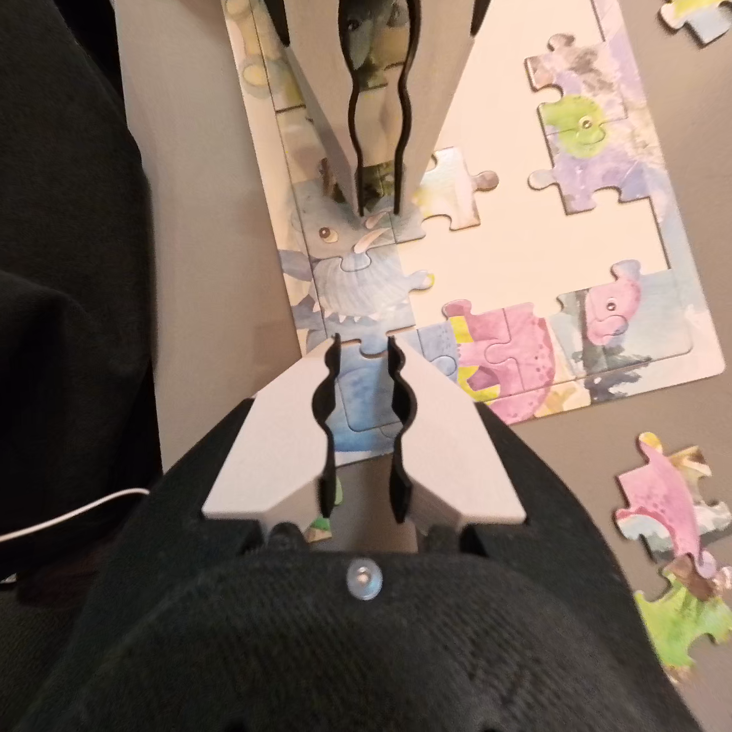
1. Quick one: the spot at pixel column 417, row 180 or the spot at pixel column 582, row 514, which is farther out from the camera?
The spot at pixel column 417, row 180
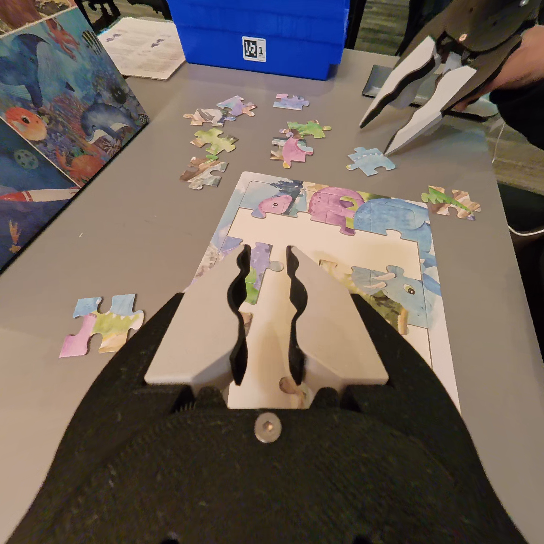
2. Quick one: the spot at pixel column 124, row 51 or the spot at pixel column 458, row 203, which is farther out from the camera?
The spot at pixel column 124, row 51
